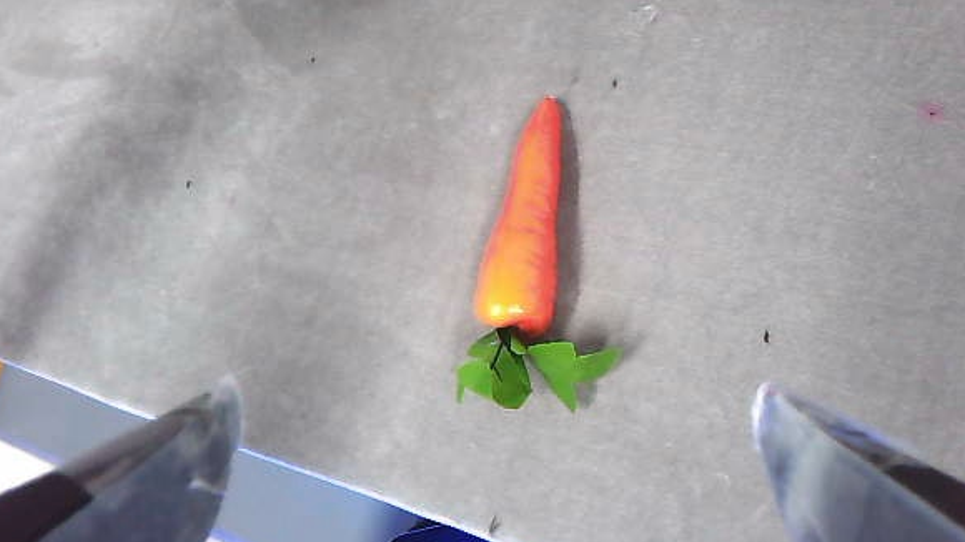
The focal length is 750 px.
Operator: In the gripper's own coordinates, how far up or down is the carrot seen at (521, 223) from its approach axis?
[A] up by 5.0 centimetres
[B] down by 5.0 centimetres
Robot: B
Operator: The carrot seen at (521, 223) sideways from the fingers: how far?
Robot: right by 1.0 centimetres
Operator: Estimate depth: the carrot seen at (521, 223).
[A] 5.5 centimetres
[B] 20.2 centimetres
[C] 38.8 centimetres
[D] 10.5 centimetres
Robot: C
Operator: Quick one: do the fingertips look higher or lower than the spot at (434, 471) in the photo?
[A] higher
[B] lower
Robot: A
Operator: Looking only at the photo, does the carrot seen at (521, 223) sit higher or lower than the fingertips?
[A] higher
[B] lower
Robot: A
